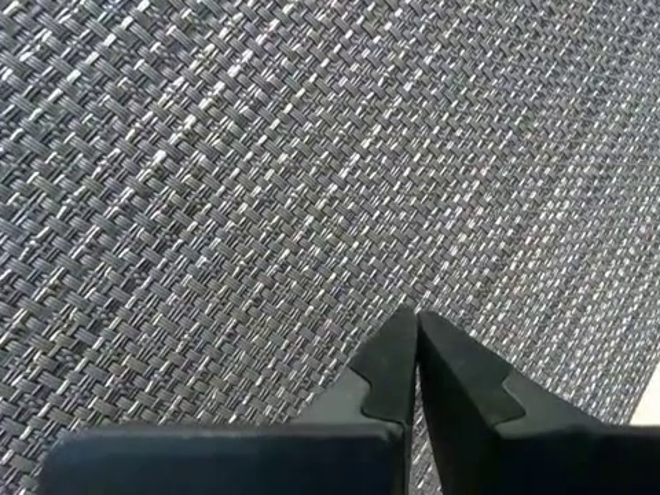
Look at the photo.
Operator: If I'm looking through this camera, how far away is pixel <440, 244>? Tell me briefly.
Robot: The depth is 13.2cm.
Operator: I want to know how far pixel <153, 101> is from the camera. Tell me briefly.
Robot: Its depth is about 10.1cm.
Operator: Pixel <120, 293> — depth? Tell me briefly.
Robot: I'd estimate 10.2cm.
Operator: For my depth test, please say which of pixel <290, 46> and pixel <561, 211> is the farther object. Tell me briefly.
Robot: My answer is pixel <561, 211>.
Operator: How far does the camera sit from pixel <307, 326>? Tell me briefly.
Robot: Somewhere near 11.8cm.
Operator: Checking: how far is pixel <266, 74> from my camera right now? Tell me briefly.
Robot: It's 10.9cm away.
Operator: Find the real distance, not the image one, between pixel <290, 46> and pixel <266, 74>. Tell me briefly.
Robot: Best guess: 1.0cm.
